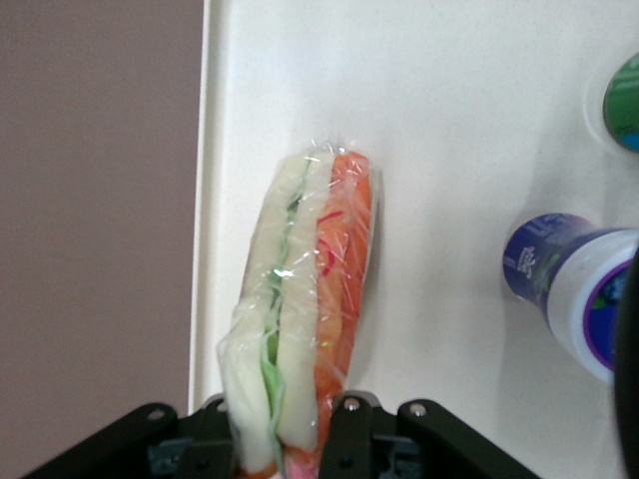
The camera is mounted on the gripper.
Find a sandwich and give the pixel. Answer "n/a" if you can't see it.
(305, 310)
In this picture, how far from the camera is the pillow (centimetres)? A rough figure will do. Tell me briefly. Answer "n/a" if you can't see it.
n/a
